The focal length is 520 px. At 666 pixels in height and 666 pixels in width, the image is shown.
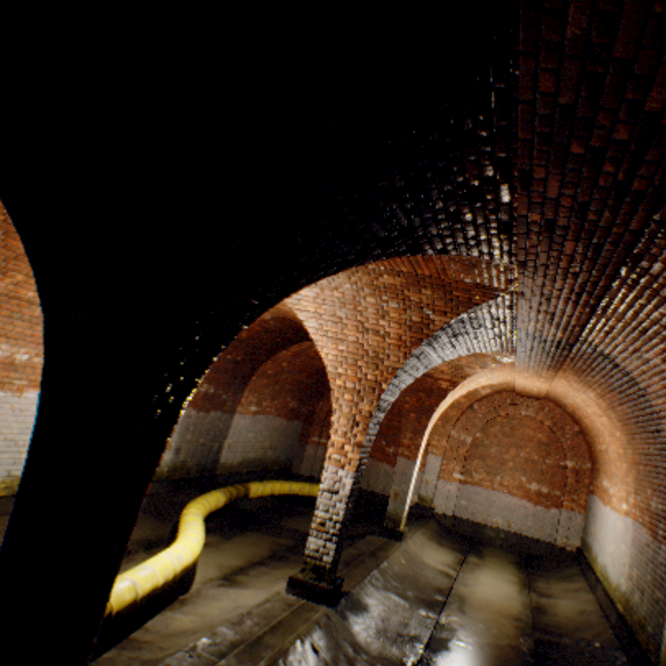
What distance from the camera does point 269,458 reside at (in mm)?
16772

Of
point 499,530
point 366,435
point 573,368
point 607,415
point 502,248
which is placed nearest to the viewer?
point 502,248

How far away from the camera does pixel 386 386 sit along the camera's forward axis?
24.7ft

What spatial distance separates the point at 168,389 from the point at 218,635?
392cm

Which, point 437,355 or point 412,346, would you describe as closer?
point 412,346

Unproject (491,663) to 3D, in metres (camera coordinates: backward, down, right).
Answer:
(-7.60, 4.94, 2.38)

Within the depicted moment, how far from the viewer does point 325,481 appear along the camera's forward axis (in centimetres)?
780

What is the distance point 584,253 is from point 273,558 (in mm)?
8522

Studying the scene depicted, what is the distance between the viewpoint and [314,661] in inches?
239

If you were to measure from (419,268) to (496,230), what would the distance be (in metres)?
1.78

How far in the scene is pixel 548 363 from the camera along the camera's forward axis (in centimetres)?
890

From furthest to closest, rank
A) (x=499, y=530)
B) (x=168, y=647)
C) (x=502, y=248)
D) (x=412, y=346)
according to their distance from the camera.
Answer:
(x=499, y=530)
(x=412, y=346)
(x=168, y=647)
(x=502, y=248)

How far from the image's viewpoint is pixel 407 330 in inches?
276

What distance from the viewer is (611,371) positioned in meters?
7.50

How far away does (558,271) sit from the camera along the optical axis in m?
4.32

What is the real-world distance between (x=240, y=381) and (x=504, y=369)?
6.72 metres

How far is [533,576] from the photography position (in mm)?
12711

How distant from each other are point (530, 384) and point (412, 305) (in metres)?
7.24

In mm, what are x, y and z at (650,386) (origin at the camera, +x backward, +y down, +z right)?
(-6431, 717, 4213)

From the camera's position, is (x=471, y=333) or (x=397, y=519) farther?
(x=397, y=519)

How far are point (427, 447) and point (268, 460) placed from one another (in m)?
5.04

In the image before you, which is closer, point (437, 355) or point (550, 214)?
point (550, 214)

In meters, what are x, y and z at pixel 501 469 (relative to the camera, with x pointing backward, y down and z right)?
(-16.35, 4.44, 5.47)
